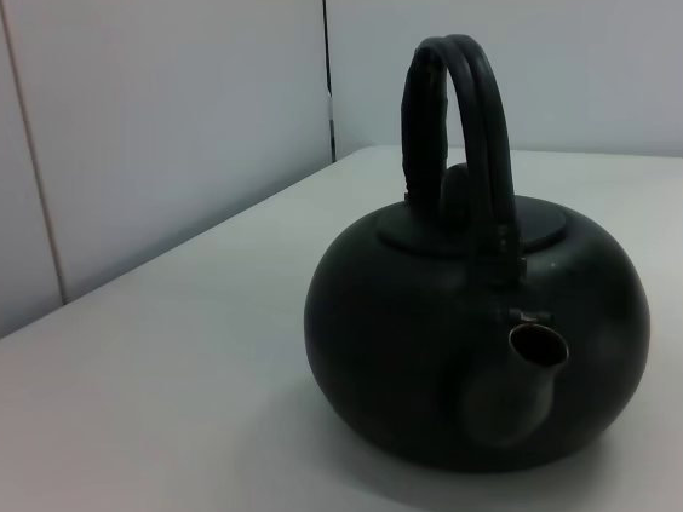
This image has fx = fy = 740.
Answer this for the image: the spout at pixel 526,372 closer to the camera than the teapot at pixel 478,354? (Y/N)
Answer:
Y.
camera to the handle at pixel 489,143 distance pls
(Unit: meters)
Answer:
0.23 m.
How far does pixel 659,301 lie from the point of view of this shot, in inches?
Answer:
16 in.
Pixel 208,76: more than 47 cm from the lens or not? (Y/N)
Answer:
Y.
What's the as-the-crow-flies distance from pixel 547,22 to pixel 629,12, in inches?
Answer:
3 in.
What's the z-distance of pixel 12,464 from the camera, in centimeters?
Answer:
31 cm.
